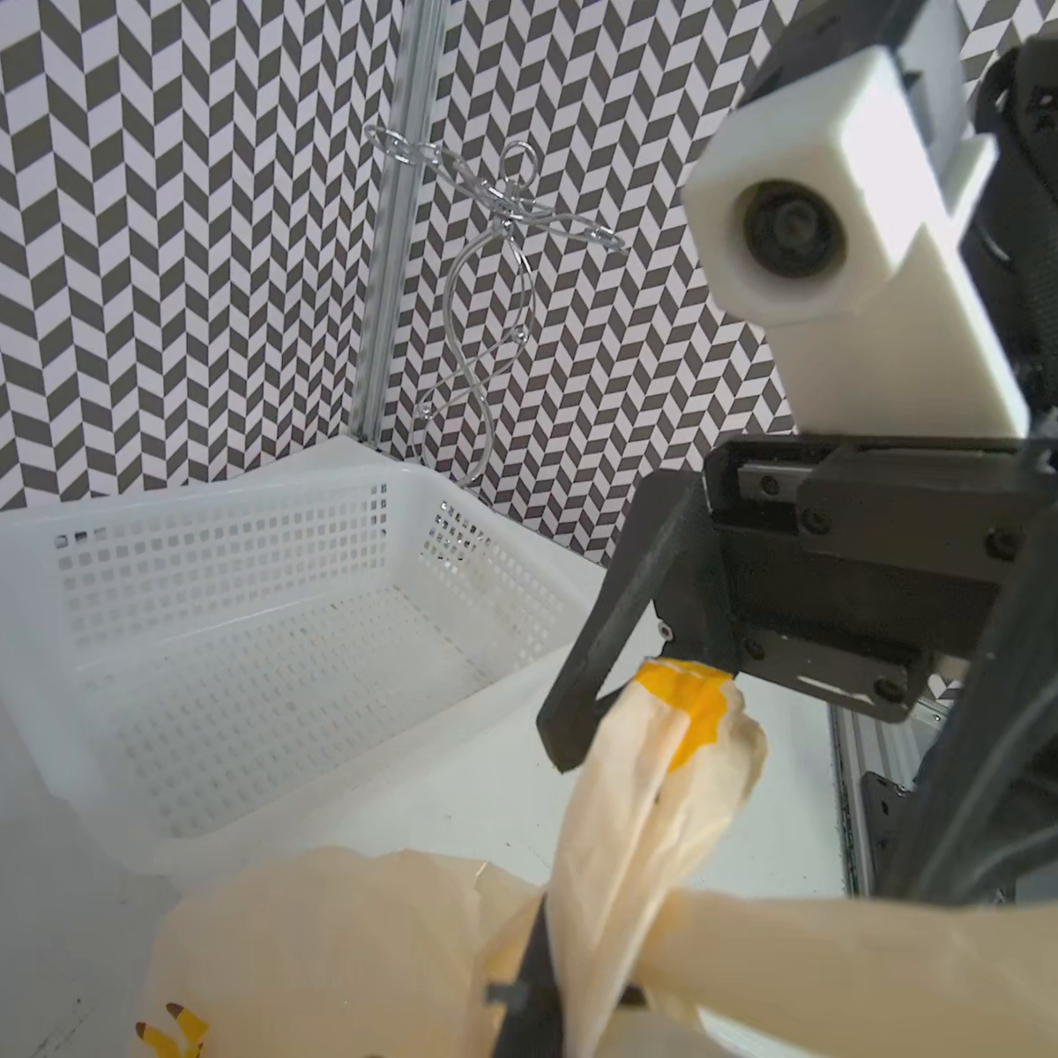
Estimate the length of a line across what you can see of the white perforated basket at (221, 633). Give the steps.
Physical size ≈ 35.9 cm
Edge pixels: (17, 724), (455, 487)
Apparent size = √((455 - 17)² + (724 - 487)²) = 498 px
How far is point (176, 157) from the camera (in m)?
0.47
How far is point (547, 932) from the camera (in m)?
0.08
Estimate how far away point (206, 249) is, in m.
0.53
